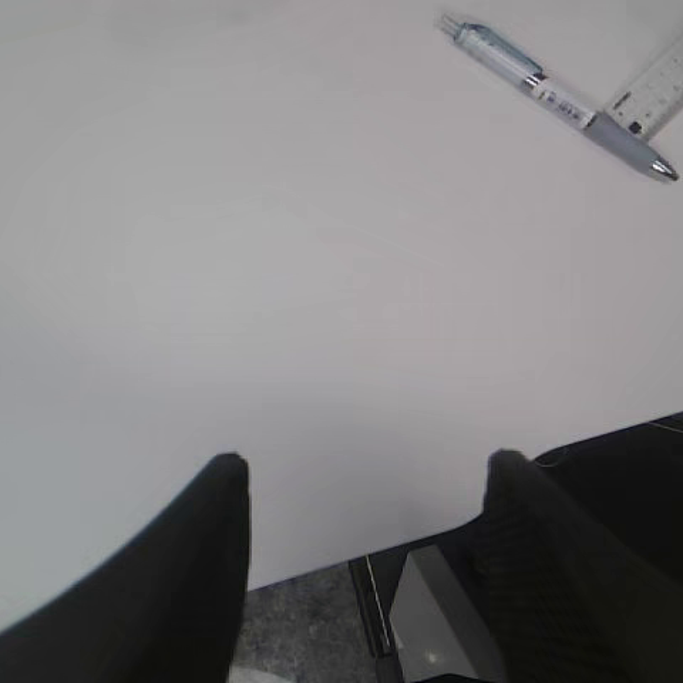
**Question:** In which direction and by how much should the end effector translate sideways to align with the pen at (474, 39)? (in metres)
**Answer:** 0.058 m to the right.

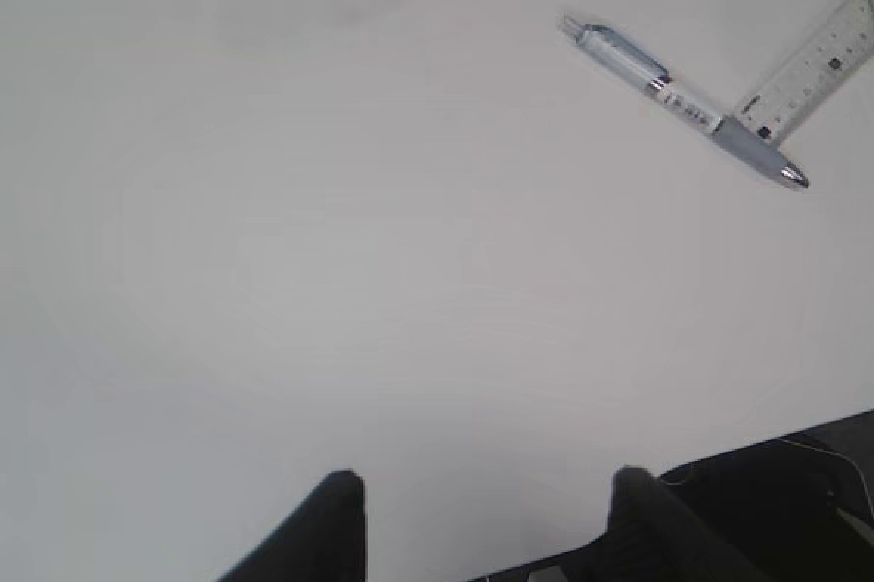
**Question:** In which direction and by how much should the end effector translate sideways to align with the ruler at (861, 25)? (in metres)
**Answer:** 0.195 m to the right.

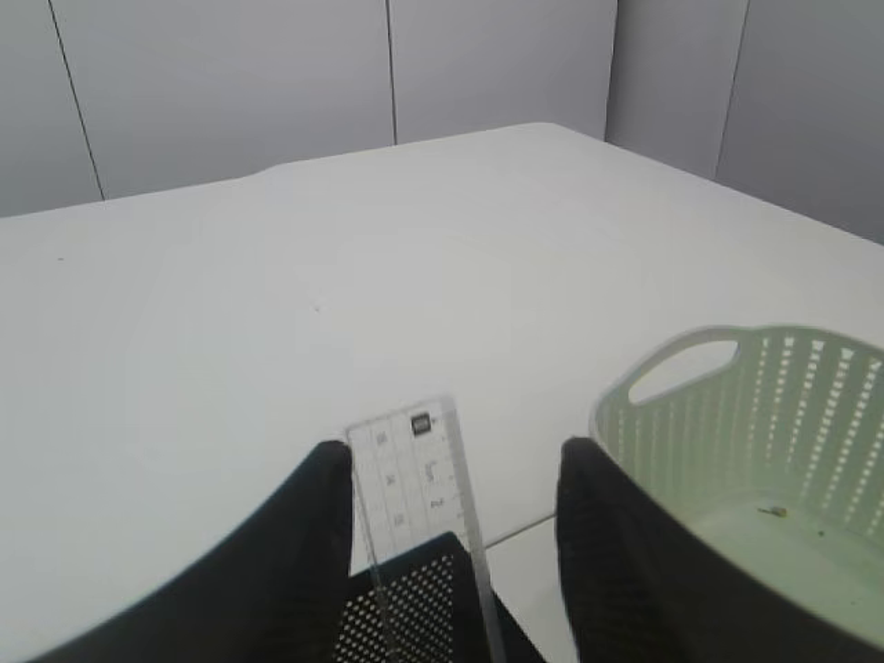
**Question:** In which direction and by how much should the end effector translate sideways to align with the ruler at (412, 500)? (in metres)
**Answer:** 0.010 m to the left.

